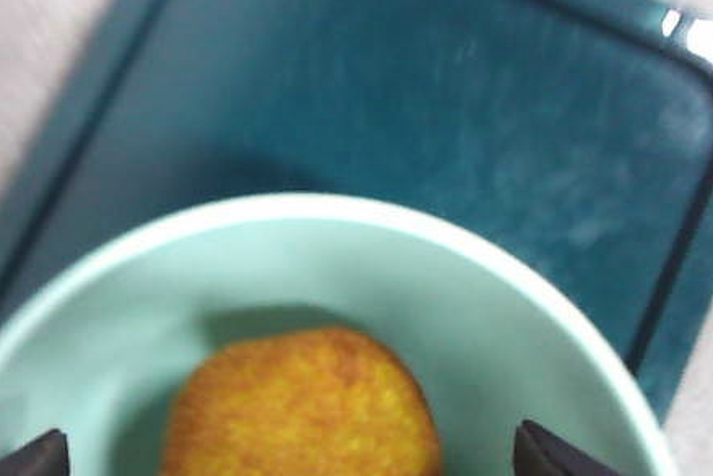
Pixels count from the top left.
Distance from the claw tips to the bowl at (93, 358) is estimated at 5.2 cm.
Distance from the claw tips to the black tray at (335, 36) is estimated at 11.2 cm.
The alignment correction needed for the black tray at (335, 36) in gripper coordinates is 0.9 cm to the right and 6.1 cm up.
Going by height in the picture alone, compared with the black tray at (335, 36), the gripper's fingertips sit lower.
